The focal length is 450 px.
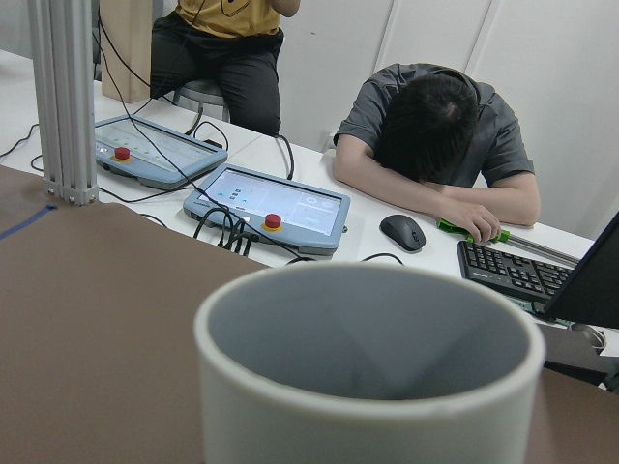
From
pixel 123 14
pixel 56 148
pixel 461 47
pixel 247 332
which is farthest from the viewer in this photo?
pixel 461 47

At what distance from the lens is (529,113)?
216.7 centimetres

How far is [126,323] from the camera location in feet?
1.51

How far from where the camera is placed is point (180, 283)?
52.9 cm

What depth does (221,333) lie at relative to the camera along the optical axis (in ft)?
0.44

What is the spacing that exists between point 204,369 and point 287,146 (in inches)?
44.24

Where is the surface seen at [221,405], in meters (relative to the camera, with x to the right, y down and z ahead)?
(-0.020, 0.040, 0.102)

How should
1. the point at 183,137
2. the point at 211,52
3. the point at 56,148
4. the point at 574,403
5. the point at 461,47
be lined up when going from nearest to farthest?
the point at 574,403, the point at 56,148, the point at 183,137, the point at 211,52, the point at 461,47

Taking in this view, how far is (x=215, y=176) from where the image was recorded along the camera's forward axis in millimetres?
929

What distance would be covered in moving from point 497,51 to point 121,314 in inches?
84.45

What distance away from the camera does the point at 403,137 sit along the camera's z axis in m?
1.03

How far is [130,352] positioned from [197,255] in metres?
0.17

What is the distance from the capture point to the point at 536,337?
12.2 centimetres

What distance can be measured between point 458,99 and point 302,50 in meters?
1.53

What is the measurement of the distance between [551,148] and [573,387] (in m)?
2.00

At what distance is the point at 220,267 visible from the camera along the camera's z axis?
22.38 inches

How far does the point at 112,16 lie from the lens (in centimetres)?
114.6

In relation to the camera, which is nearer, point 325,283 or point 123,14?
point 325,283

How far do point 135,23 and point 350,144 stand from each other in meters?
0.65

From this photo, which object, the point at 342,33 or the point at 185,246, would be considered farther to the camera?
the point at 342,33

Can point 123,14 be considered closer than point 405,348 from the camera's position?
No

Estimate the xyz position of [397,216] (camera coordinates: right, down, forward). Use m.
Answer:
(0.184, -0.031, 0.952)

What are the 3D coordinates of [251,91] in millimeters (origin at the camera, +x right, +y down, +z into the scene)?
(-198, -470, 1508)
